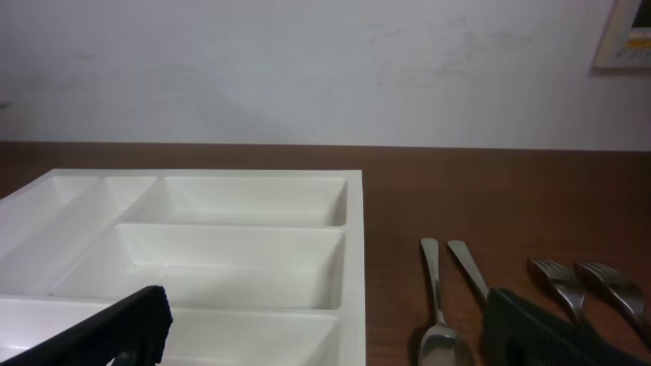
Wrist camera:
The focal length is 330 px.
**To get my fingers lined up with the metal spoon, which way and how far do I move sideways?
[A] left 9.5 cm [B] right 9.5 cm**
B

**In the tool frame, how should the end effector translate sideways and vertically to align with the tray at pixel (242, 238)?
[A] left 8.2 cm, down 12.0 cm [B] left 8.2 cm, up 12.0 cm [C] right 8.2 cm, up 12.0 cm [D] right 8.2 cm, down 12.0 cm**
A

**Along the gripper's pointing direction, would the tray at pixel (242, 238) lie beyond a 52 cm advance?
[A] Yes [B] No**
B

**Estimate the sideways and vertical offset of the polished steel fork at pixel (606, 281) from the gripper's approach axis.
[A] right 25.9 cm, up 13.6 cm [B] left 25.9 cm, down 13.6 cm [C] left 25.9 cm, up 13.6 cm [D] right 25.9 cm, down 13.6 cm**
D

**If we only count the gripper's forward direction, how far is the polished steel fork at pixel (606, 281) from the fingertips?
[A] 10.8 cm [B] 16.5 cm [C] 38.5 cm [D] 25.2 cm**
B

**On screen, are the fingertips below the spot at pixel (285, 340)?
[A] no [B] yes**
A

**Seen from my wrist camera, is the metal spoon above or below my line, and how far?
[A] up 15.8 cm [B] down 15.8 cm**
B

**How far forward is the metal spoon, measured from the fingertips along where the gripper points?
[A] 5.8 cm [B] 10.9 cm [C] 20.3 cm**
B

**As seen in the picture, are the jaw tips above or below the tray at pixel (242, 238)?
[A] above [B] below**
B

